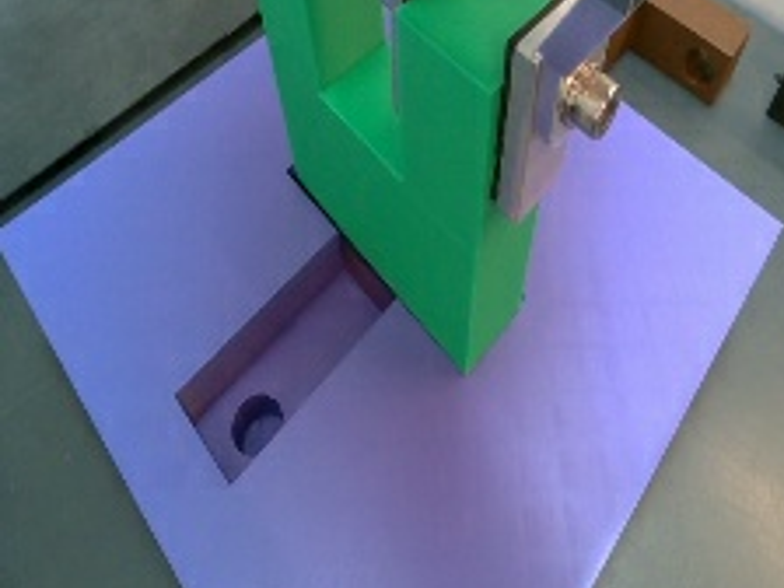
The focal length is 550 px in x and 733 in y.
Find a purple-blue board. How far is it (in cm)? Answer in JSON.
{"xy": [418, 523], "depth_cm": 17.2}
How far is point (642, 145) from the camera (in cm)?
24.7
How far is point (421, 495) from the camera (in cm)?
17.6
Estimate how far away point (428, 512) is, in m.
0.173
